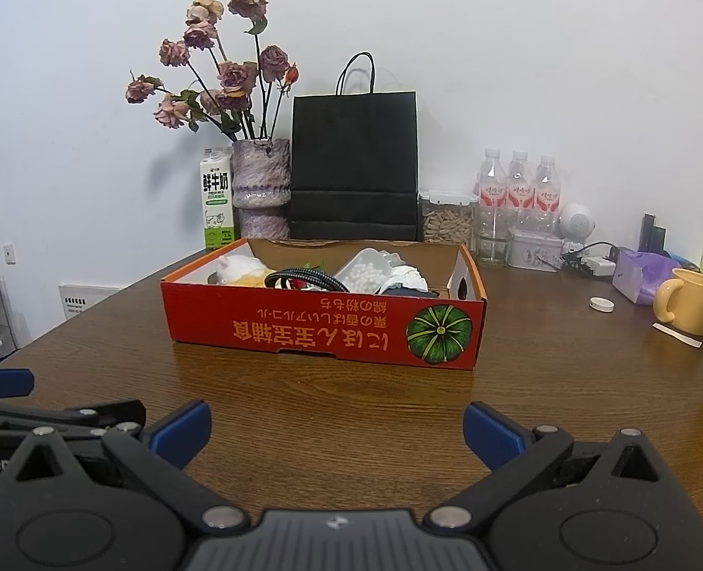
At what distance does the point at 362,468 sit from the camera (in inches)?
9.27

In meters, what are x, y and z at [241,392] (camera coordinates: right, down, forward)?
(-0.096, 0.092, 0.320)

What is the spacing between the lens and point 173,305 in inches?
15.22

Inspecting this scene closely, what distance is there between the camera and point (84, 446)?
0.233 feet

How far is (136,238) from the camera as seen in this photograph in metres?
1.02

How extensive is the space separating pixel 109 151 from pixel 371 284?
1.01m

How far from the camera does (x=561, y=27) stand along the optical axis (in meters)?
0.64

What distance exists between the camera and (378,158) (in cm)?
72.5

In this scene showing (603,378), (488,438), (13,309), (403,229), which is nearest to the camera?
(488,438)

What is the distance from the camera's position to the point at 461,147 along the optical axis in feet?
2.58

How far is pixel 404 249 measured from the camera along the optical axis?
1.819ft

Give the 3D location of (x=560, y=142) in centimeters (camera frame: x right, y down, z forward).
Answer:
(46.4, -32.4, 73.1)

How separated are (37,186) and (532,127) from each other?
158.3cm

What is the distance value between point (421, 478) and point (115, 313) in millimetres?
480

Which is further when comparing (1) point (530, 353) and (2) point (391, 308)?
(1) point (530, 353)

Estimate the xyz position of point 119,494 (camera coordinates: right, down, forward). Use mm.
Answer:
(-41, 36, 52)

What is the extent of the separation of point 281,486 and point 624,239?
91.5cm

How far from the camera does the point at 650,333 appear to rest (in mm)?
414

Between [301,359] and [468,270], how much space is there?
8.59 inches

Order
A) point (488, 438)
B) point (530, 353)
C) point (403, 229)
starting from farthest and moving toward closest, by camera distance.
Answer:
point (403, 229)
point (530, 353)
point (488, 438)

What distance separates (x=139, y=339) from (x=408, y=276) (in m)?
0.32
